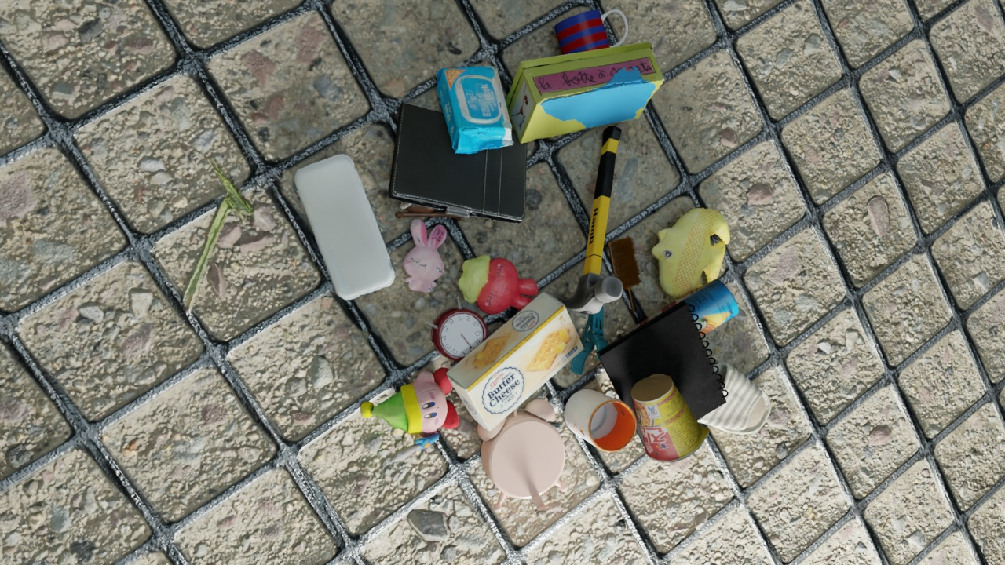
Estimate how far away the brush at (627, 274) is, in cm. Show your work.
Opposite edges: (620, 238), (637, 323)
Actual size across the view ~ 14.8 cm
Apparent size = sqrt((637 - 620)**2 + (323 - 238)**2) = 87 px
Focal length ~ 720 px
Distance = focal length * actual size / apparent size = 720 * 14.8 / 87 = 122.5 cm
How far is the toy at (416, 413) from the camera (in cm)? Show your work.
Opposite edges: (361, 416), (448, 369)
Actual size across the view ~ 15.0 cm
Apparent size = sqrt((448 - 361)**2 + (416 - 369)**2) = 99 px
Distance = focal length * actual size / apparent size = 720 * 15.0 / 99 = 109.1 cm
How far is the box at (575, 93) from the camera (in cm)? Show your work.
Opposite edges: (507, 108), (662, 74)
Actual size across the view ~ 24.6 cm
Apparent size = sqrt((662 - 507)**2 + (108 - 74)**2) = 159 px
Distance = focal length * actual size / apparent size = 720 * 24.6 / 159 = 111.4 cm
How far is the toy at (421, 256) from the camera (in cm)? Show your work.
Opposite edges: (438, 225), (423, 292)
Actual size across the view ~ 10.6 cm
Apparent size = sqrt((438 - 423)**2 + (292 - 225)**2) = 69 px
Distance = focal length * actual size / apparent size = 720 * 10.6 / 69 = 110.6 cm
